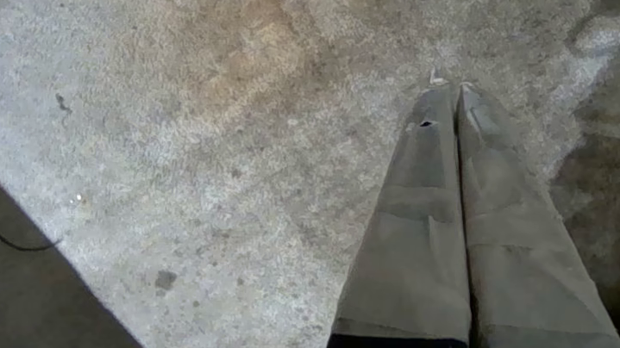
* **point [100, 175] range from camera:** 54 cm
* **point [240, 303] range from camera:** 56 cm
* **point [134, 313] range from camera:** 59 cm
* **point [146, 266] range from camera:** 57 cm
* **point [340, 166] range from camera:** 50 cm
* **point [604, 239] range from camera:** 48 cm
